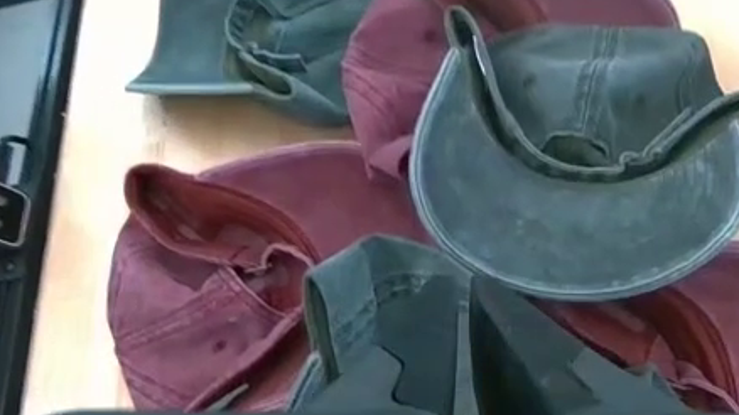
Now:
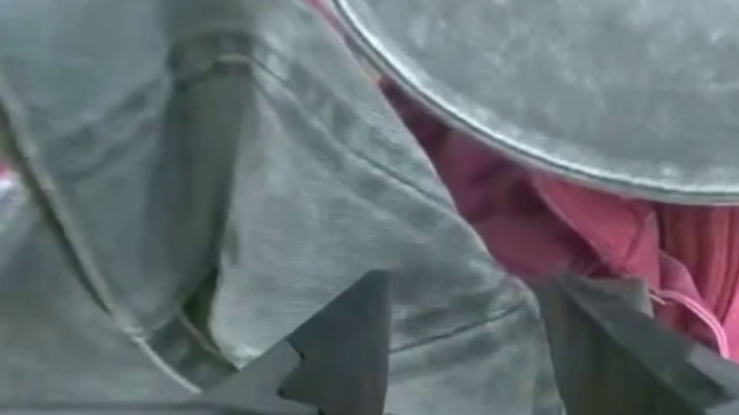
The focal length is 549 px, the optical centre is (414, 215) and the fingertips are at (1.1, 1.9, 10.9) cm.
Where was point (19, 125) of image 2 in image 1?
[330, 319]
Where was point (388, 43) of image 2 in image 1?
[473, 258]
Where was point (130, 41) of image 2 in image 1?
[362, 283]
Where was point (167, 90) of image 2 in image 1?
[375, 304]
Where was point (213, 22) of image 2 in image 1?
[390, 272]
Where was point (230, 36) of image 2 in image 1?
[399, 277]
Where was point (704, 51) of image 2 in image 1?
[622, 231]
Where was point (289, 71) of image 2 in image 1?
[430, 284]
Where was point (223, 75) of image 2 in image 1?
[395, 297]
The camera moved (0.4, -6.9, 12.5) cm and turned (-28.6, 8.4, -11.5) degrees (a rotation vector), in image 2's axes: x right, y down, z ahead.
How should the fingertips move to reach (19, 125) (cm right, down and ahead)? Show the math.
In image 1: (330, 319)
Lens distortion: small
Corrected for the turn = (330, 319) rotated by (28.6, -8.4, 11.5) degrees = (247, 8)
Disparity in x = 247 - 19 = 228 px
Pixels from centre = 247 - 414 = -167 px
Depth = (focal length * move right - pixels from centre * move ahead) / disparity = (549 * 0.4 - (-167) * 12.5) / 228 = (219.6 - (-2087.5)) / 228 = 2307.1 / 228 = 10.1 cm
Right of the camera = (x - centre x) * depth / focal length = (19 - 414) * 10.1 / 549 = -7.3 cm
Down from the camera = (y - centre y) * depth / focal length = (125 - 215) * 10.1 / 549 = -1.7 cm
Offset = (right, down, depth) - fingertips = (-7.3, -1.7, 10.1) - (1.1, 1.9, 10.9) = (-8.4, -3.6, -0.8) cm
Between the fingers? no
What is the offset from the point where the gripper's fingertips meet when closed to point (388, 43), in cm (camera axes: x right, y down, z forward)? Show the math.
In image 1: (473, 258)
Lens distortion: small
Corrected for the turn = (473, 258) rotated by (28.6, -8.4, 11.5) degrees = (412, -25)
Disparity in y = -25 - 43 = -68 px
Pixels from centre = -25 - 215 = -240 px
Depth = (focal length * move down - pixels from centre * move ahead) / disparity = (549 * (-6.9) - (-240) * 12.5) / (-68) = (-3788.1 - (-3000)) / (-68) = -788.1 / (-68) = 11.6 cm
Right of the camera = (x - centre x) * depth / focal length = (388 - 414) * 11.6 / 549 = -0.5 cm
Down from the camera = (y - centre y) * depth / focal length = (43 - 215) * 11.6 / 549 = -3.6 cm
Offset = (right, down, depth) - fingertips = (-0.5, -3.6, 11.6) - (1.1, 1.9, 10.9) = (-1.6, -5.5, 0.7) cm
Between the fingers? no
